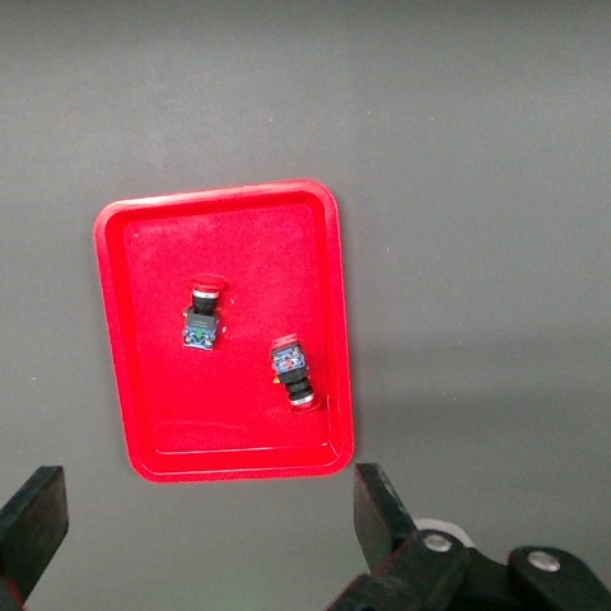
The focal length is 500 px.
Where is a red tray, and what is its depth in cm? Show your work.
Pixel: (206, 414)
Opposite edges: (213, 190), (239, 478)
Span in pixels = sqrt((239 - 213)^2 + (478 - 190)^2) = 289 px
Actual span ≈ 33.0 cm
Depth = focal length * actual span / span in pixels = 500 * 33.0 / 289 = 57.1 cm
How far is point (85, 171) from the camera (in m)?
0.56
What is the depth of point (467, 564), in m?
0.10
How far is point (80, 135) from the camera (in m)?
0.55
